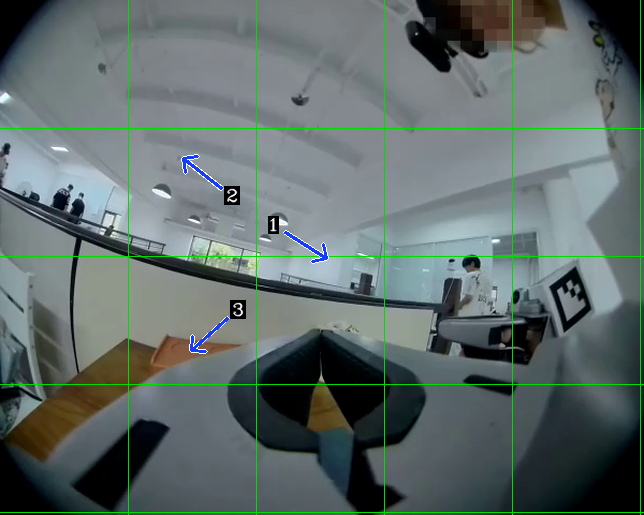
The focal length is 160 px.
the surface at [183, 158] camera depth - 2.9 metres
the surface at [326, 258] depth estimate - 4.0 metres
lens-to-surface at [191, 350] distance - 0.3 metres
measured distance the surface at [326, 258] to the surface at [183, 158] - 4.6 metres
